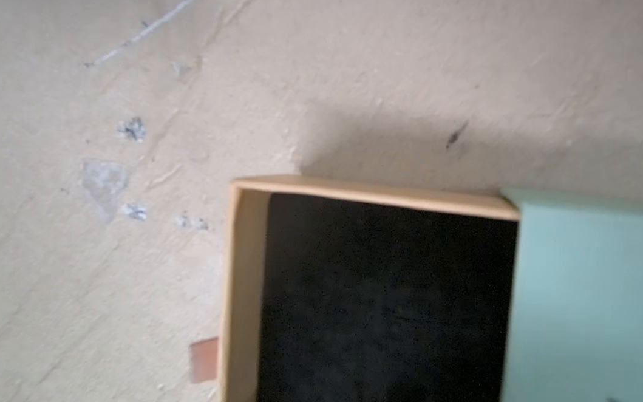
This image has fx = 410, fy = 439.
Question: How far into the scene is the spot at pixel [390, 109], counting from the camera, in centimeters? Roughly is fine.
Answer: About 11 cm

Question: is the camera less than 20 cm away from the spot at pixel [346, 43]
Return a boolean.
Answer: True

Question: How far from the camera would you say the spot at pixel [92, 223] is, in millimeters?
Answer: About 146 mm

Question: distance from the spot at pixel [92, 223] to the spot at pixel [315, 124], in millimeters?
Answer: About 78 mm

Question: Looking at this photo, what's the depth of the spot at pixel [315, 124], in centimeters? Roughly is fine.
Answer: About 12 cm

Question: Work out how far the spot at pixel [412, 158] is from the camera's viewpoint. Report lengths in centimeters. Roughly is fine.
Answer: About 11 cm

